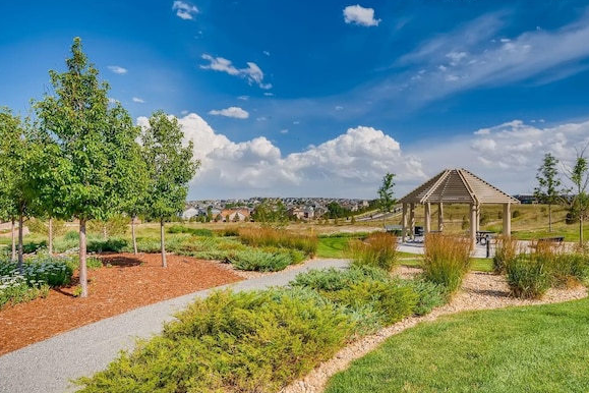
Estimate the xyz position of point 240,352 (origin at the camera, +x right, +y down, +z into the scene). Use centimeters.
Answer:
(-51, 148, 345)

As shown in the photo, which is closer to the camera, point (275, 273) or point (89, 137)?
point (89, 137)

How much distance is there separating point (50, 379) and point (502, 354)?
4.68 m

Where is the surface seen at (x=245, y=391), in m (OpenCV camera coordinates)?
(-0.42, 1.69, 3.16)

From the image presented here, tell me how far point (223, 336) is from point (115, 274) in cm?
659

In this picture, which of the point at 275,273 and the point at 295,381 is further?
the point at 275,273

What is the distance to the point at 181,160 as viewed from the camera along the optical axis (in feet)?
35.0

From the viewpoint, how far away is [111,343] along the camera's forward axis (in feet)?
15.5

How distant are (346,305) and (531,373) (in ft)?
7.90

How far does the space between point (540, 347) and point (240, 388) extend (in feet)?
10.5

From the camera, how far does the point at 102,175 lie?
7163 millimetres

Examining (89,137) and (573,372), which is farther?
(89,137)

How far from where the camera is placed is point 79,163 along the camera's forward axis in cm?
700

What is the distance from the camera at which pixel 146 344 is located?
3671 millimetres

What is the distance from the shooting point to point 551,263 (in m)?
6.78

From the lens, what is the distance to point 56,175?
654cm

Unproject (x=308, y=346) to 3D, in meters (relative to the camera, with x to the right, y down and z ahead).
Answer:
(0.14, 1.46, 3.55)

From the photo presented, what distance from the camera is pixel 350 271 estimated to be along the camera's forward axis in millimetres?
7188

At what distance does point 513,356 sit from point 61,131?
7.97m

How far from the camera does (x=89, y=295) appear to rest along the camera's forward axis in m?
7.20

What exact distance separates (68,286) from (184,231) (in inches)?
703

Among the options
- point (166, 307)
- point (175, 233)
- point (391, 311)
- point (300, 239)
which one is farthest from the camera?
point (175, 233)

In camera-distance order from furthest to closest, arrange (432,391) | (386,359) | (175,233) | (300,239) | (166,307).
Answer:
(175,233)
(300,239)
(166,307)
(386,359)
(432,391)
